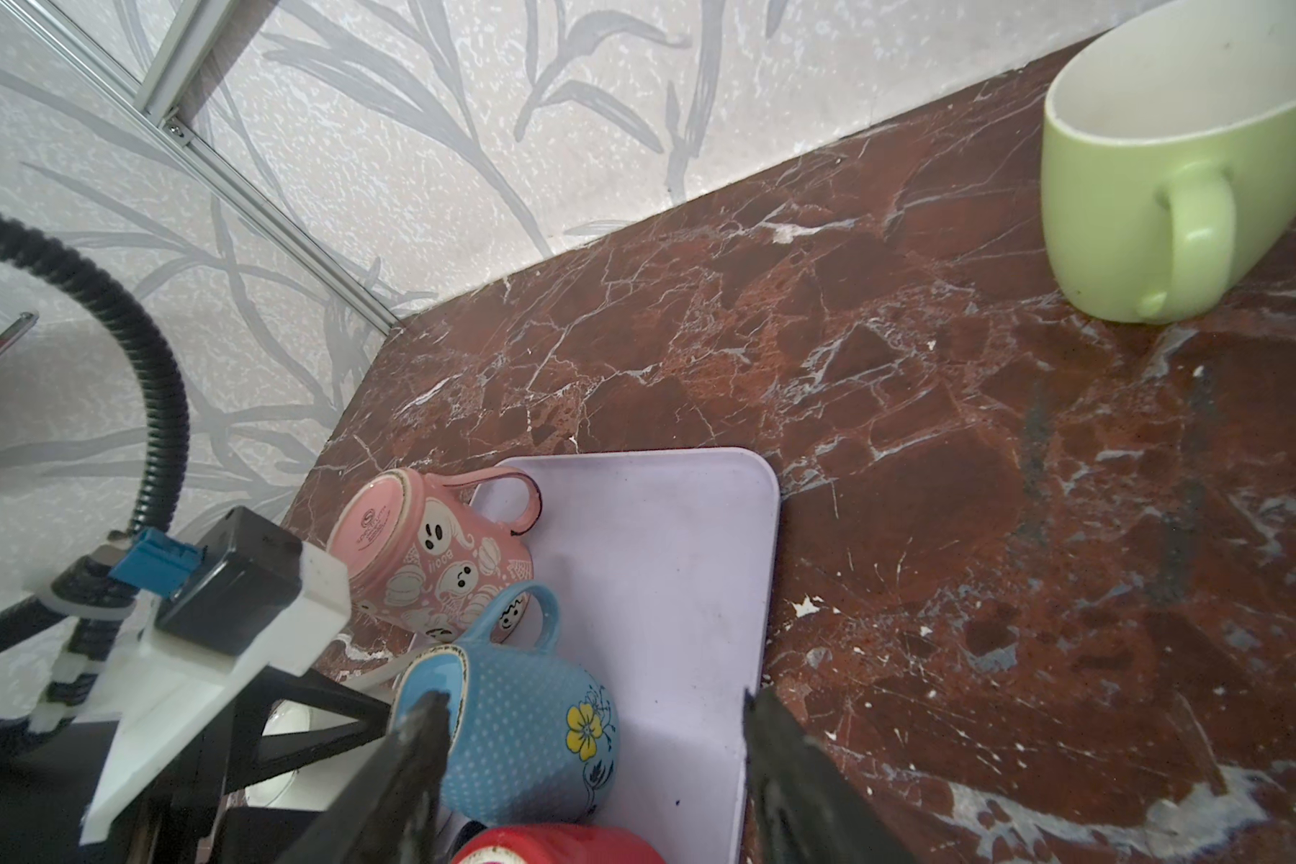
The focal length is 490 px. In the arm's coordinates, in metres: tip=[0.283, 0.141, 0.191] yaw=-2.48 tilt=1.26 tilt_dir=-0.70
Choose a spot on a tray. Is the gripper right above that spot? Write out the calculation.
Tray: at (653, 535)
Spot straight below the gripper: (818, 811)
Gap right in the image ≈ -0.061 m
Gap up in the image ≈ 0.145 m
Image right, in the arm's axes = (cos(yaw), sin(yaw)) = (cos(-2.48), sin(-2.48)) = (-0.789, -0.614)
Image up, in the arm's axes = (-sin(yaw), cos(yaw)) = (0.614, -0.789)
Move = gap right × image right + gap up × image up = -0.061 × (-0.789, -0.614) + 0.145 × (0.614, -0.789) = (0.137, -0.077) m
New position = tip + move = (0.283, 0.141) + (0.137, -0.077) = (0.420, 0.064) m
Distance to move = √(0.137² + (-0.077)²) = 0.157 m
Lined up (within 0.02 m)? 0.157 ≥ 0.02, so no
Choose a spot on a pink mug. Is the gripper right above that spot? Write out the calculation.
Pink mug: at (432, 559)
Spot straight below the gripper: (818, 811)
Gap right in the image ≈ -0.167 m
Gap up in the image ≈ 0.121 m
Image right, in the arm's axes = (cos(yaw), sin(yaw)) = (cos(-2.48), sin(-2.48)) = (-0.789, -0.614)
Image up, in the arm's axes = (-sin(yaw), cos(yaw)) = (0.614, -0.789)
Move = gap right × image right + gap up × image up = -0.167 × (-0.789, -0.614) + 0.121 × (0.614, -0.789) = (0.206, 0.007) m
New position = tip + move = (0.283, 0.141) + (0.206, 0.007) = (0.489, 0.148) m
Distance to move = √(0.206² + 0.007²) = 0.206 m
Lined up (within 0.02 m)? 0.206 ≥ 0.02, so no
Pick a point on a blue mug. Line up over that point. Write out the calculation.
Blue mug: at (533, 724)
Spot straight below the gripper: (818, 811)
Gap right in the image ≈ -0.102 m
Gap up in the image ≈ 0.033 m
Image right, in the arm's axes = (cos(yaw), sin(yaw)) = (cos(-2.48), sin(-2.48)) = (-0.789, -0.614)
Image up, in the arm's axes = (-sin(yaw), cos(yaw)) = (0.614, -0.789)
Move = gap right × image right + gap up × image up = -0.102 × (-0.789, -0.614) + 0.033 × (0.614, -0.789) = (0.101, 0.037) m
New position = tip + move = (0.283, 0.141) + (0.101, 0.037) = (0.384, 0.178) m
Distance to move = √(0.101² + 0.037²) = 0.108 m
Already lined up (within 0.02 m)? 0.108 ≥ 0.02, so no
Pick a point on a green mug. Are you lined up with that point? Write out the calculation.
Green mug: at (1133, 157)
Spot straight below the gripper: (818, 811)
Gap right in the image ≈ 0.190 m
Gap up in the image ≈ 0.164 m
Image right, in the arm's axes = (cos(yaw), sin(yaw)) = (cos(-2.48), sin(-2.48)) = (-0.789, -0.614)
Image up, in the arm's axes = (-sin(yaw), cos(yaw)) = (0.614, -0.789)
Move = gap right × image right + gap up × image up = 0.190 × (-0.789, -0.614) + 0.164 × (0.614, -0.789) = (-0.049, -0.246) m
New position = tip + move = (0.283, 0.141) + (-0.049, -0.246) = (0.234, -0.105) m
Distance to move = √((-0.049)² + (-0.246)²) = 0.251 m
Lined up (within 0.02 m)? 0.251 ≥ 0.02, so no
